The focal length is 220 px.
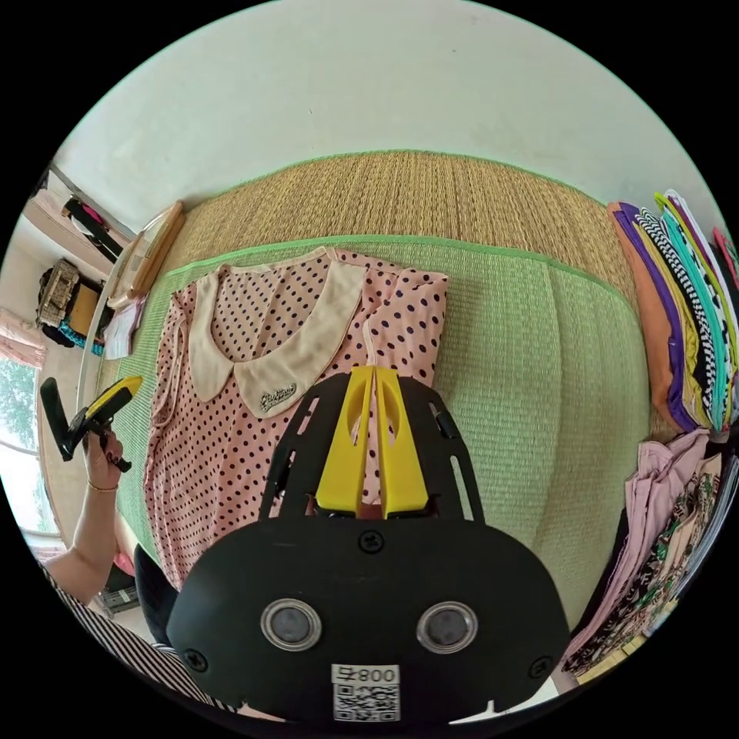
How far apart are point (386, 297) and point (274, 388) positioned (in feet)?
0.530

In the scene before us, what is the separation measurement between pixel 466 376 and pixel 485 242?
0.597 feet

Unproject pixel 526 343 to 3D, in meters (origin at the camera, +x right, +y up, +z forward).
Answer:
(0.164, 0.036, 0.196)

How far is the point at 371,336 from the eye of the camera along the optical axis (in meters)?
0.213

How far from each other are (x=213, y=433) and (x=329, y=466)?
27.5 centimetres

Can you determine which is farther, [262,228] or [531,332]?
[262,228]

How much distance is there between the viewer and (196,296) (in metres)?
0.278

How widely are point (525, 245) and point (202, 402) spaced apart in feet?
1.638

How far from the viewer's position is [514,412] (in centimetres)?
18.8

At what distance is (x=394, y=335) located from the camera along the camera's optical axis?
0.673 ft

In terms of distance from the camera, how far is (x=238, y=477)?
0.736 feet

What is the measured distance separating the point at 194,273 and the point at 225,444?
35.3 centimetres

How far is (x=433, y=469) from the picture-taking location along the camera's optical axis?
0.068 m

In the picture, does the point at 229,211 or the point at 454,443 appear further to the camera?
the point at 229,211

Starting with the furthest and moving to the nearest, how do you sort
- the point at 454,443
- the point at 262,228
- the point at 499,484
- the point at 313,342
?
the point at 262,228 > the point at 313,342 > the point at 499,484 > the point at 454,443

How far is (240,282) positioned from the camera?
0.282 m

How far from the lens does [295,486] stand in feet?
0.203

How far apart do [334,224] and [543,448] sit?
1.280 ft

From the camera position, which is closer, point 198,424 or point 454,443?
point 454,443

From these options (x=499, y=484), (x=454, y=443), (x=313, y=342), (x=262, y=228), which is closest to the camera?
(x=454, y=443)

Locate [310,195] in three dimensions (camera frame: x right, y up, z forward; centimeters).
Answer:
(-11.1, 32.2, 29.5)

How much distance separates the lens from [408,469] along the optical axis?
6.9 cm

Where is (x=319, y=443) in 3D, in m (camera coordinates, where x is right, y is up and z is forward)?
(-0.020, -0.024, 0.076)
